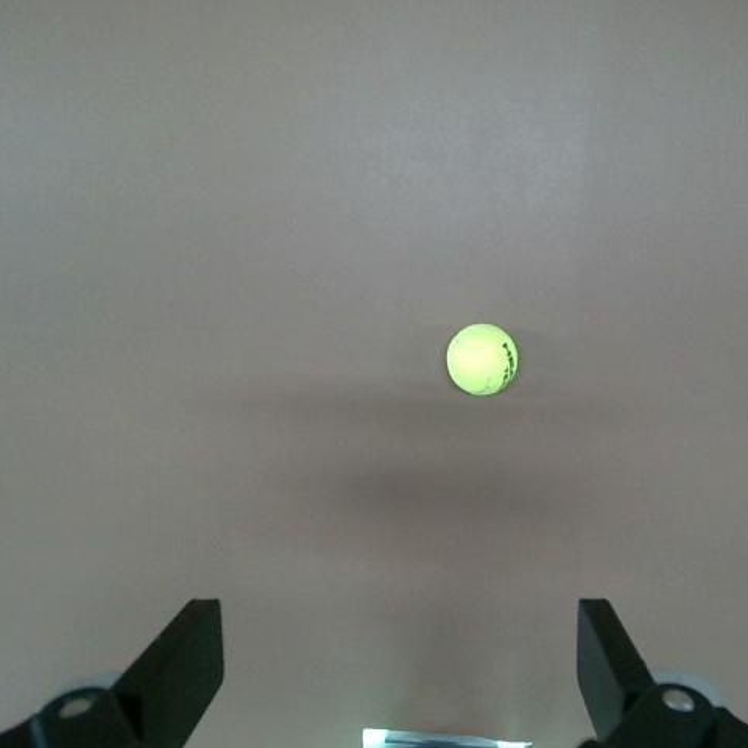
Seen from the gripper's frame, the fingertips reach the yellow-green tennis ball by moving 1.9 inches right, 1.9 inches up and 15.2 inches forward.
